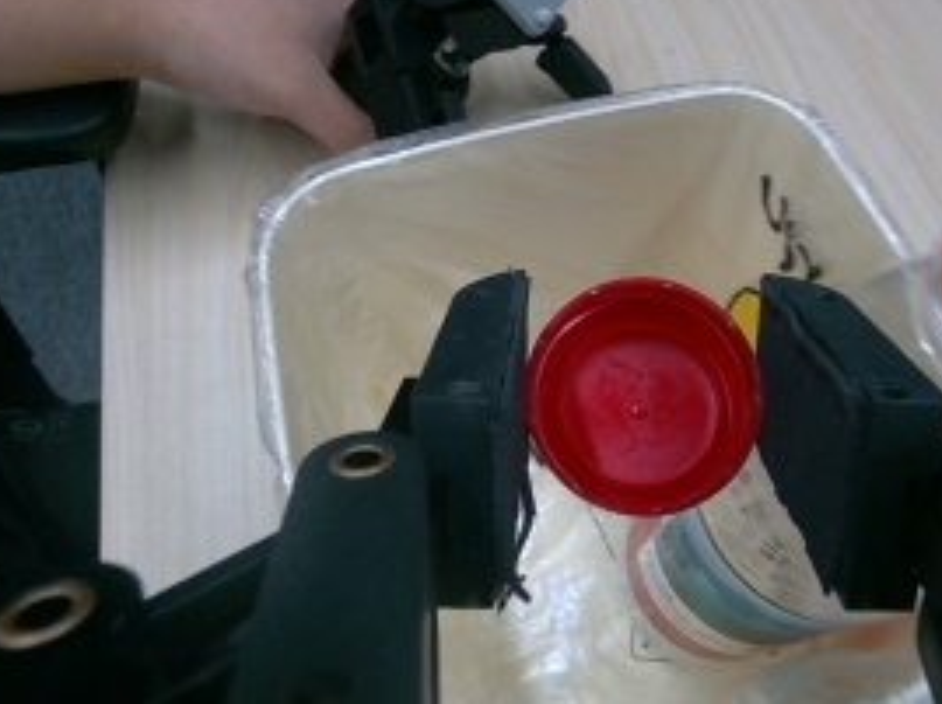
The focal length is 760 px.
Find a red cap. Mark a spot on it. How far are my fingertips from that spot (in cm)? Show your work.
Where the fingertips would meet: at (636, 327), depth ≈ 11.2 cm
Red cap: at (642, 369), depth ≈ 9.5 cm
Forward = object depth − fingertip depth = 9.5 − 11.2 = -1.7 cm
Right of the fingertips ≈ -0.1 cm
Down from the fingertips ≈ 0.4 cm
Total distance = √(forward² + right² + down²) = √((-1.7)² + (-0.1)² + 0.4²) = 1.7 cm
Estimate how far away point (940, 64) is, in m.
0.446
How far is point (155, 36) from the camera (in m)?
0.303
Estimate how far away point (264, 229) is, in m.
0.186
